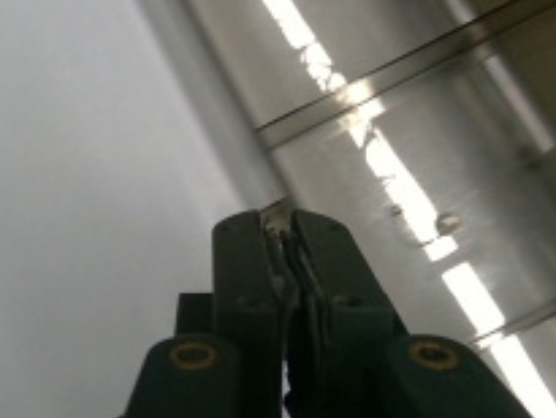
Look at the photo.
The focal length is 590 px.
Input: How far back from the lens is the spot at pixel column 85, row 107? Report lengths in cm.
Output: Close to 17.3 cm.
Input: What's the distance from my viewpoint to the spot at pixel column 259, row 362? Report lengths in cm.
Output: 7.5 cm from the camera.
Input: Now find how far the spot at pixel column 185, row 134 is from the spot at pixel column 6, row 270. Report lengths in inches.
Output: The distance is about 2.5 in.
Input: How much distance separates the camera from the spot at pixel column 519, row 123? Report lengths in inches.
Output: Roughly 6.7 in.
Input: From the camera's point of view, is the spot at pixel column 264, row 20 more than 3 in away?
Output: Yep.
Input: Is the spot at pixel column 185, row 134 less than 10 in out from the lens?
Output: Yep.
